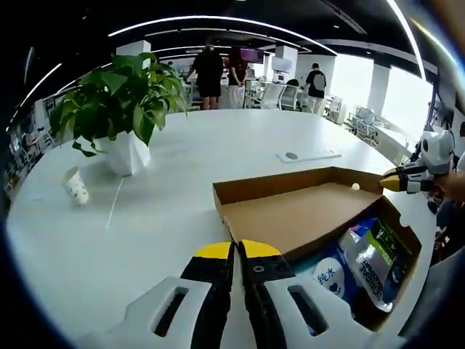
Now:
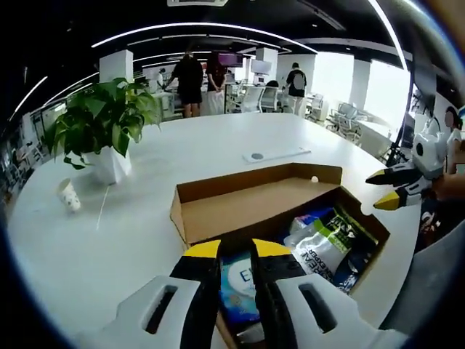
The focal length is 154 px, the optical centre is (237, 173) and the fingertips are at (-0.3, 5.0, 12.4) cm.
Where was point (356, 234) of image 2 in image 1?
[395, 245]
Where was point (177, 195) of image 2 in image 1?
[216, 195]
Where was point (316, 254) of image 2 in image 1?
[371, 267]
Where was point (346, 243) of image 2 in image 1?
[391, 254]
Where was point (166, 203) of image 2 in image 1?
[191, 201]
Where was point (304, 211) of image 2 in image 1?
[356, 221]
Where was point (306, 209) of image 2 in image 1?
[357, 219]
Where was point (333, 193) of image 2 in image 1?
[378, 203]
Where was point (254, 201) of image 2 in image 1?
[299, 206]
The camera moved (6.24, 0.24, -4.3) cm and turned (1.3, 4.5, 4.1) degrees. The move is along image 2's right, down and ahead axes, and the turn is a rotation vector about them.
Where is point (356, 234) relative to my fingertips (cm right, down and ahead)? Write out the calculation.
Match in image 1: (395, 245)
Lens distortion: too large to triangulate
Depth ≈ 18.4 cm
Right of the camera ≈ 19.7 cm
Down from the camera ≈ 10.2 cm
Offset = (right, down, depth) - fingertips = (19.7, 10.2, 18.4) - (-0.3, 5.0, 12.4) = (20.0, 5.2, 6.0) cm
Between the fingers? no
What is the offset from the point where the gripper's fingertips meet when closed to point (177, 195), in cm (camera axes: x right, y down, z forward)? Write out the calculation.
Match in image 1: (216, 195)
Lens distortion: too large to triangulate
Depth ≈ 26.7 cm
Right of the camera ≈ -11.1 cm
Down from the camera ≈ 4.0 cm
Offset = (right, down, depth) - fingertips = (-11.1, 4.0, 26.7) - (-0.3, 5.0, 12.4) = (-10.8, -1.0, 14.3) cm
Between the fingers? no
